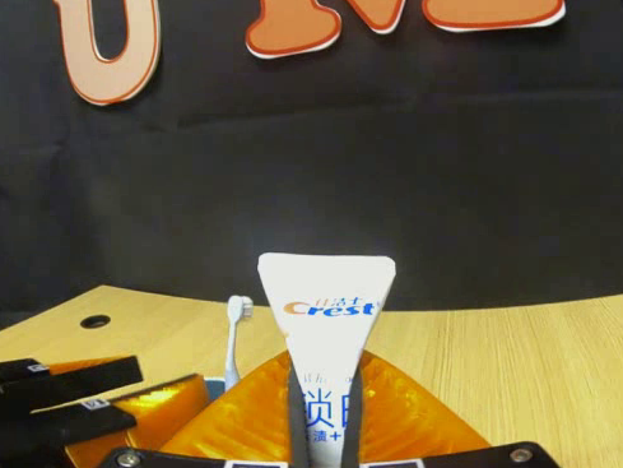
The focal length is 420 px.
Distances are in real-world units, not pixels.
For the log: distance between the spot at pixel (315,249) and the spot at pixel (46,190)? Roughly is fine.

0.55m.

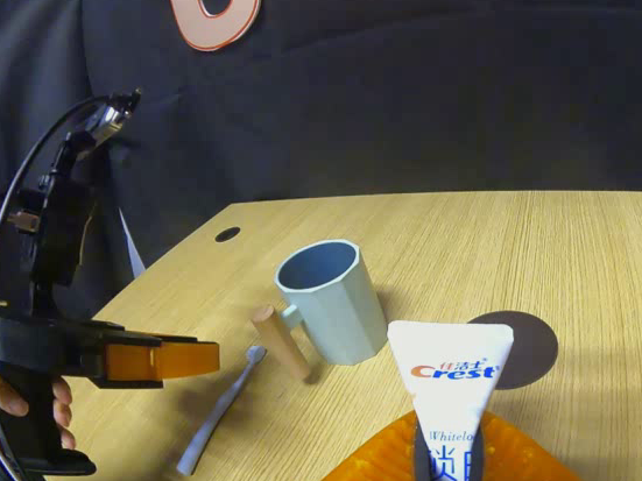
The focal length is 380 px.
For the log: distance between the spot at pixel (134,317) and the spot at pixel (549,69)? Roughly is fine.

0.70m.

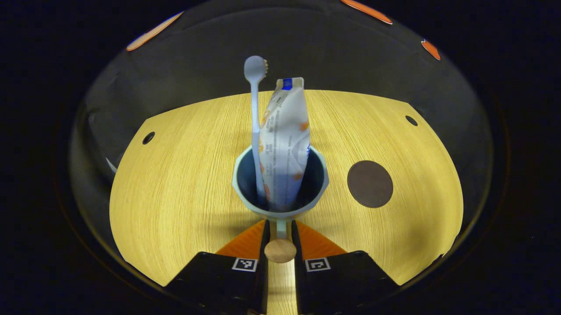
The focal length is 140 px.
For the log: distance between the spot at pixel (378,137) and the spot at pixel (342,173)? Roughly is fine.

0.18m.

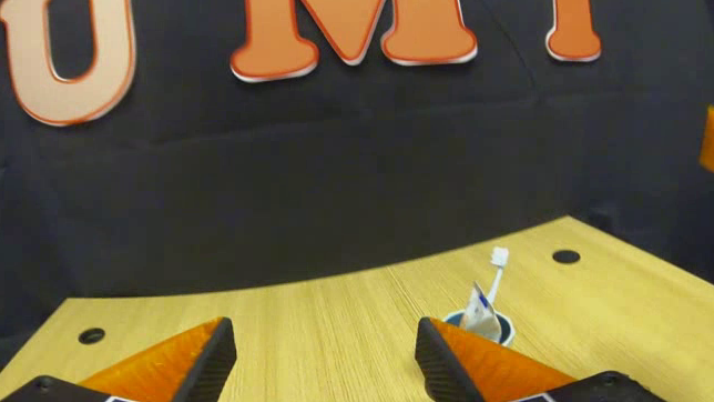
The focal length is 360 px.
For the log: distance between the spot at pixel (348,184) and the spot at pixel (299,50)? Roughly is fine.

0.21m.

